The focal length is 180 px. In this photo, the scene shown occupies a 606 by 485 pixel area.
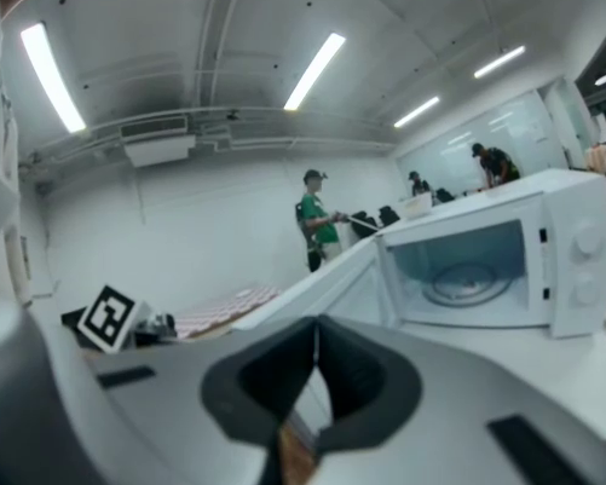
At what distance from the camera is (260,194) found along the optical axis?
3.270 m

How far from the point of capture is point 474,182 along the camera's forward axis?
3225 mm

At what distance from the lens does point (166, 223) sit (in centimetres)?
257.8

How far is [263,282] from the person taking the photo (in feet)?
10.062

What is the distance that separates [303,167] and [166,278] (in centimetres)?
327.5

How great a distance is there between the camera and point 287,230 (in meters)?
3.372

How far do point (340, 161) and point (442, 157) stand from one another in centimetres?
280.5

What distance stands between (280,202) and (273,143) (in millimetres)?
1108

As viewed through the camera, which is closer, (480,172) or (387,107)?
(480,172)

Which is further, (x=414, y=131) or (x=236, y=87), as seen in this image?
(x=414, y=131)

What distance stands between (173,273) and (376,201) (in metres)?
4.602

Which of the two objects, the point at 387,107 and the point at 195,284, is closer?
the point at 195,284

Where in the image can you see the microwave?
(491,263)

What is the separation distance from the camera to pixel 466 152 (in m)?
3.198

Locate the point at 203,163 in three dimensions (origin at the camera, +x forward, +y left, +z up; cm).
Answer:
(292.4, 181.2, 138.8)

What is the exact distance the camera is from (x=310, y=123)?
3627mm

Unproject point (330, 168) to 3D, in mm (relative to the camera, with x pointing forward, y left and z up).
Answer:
(3999, -638, 1717)

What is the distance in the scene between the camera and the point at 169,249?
255.9 cm
